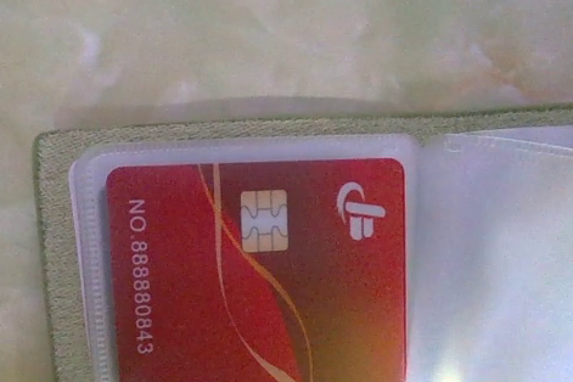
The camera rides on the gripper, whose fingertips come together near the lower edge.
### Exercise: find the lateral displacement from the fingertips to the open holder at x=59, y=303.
Left: 37 millimetres.

